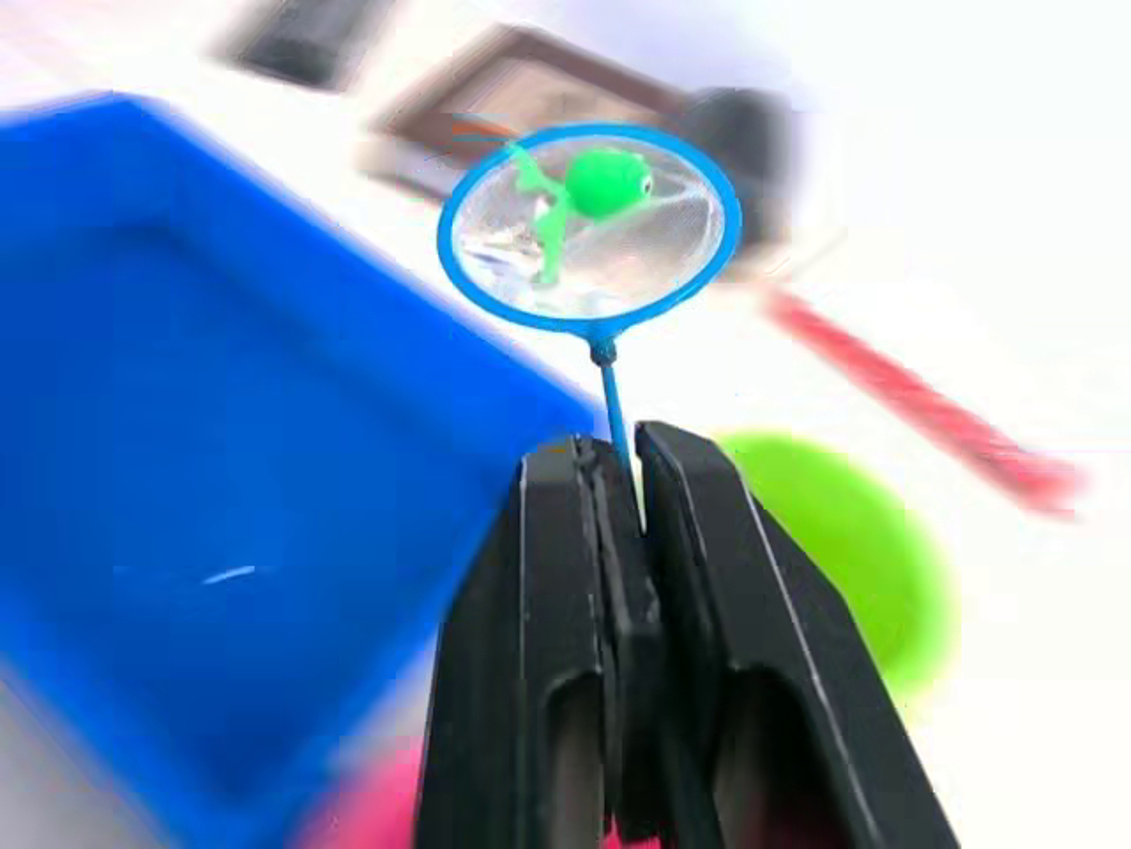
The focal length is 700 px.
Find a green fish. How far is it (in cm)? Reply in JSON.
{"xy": [594, 186], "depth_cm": 17.7}
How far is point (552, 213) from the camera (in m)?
0.18
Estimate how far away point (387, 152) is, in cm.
46.0
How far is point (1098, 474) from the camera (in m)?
0.41
